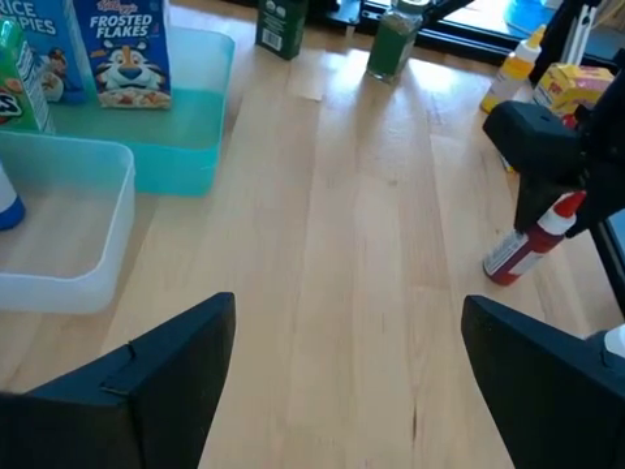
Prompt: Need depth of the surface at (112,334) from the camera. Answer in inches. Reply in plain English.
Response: Looking through the camera, the surface at (112,334) is about 12.3 inches away.

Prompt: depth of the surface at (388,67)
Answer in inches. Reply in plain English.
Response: From where the picture was taken, the surface at (388,67) is about 22.3 inches away.

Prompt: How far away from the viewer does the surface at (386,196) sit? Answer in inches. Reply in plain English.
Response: From the lens, the surface at (386,196) is about 17.8 inches away.

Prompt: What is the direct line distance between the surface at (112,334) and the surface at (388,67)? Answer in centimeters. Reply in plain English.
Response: The vector from the surface at (112,334) to the surface at (388,67) has a length of 46.6 centimeters.

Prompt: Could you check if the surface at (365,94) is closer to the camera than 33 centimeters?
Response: no

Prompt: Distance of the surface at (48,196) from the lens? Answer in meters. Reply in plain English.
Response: In this image, the depth of the surface at (48,196) is roughly 0.365 meters.

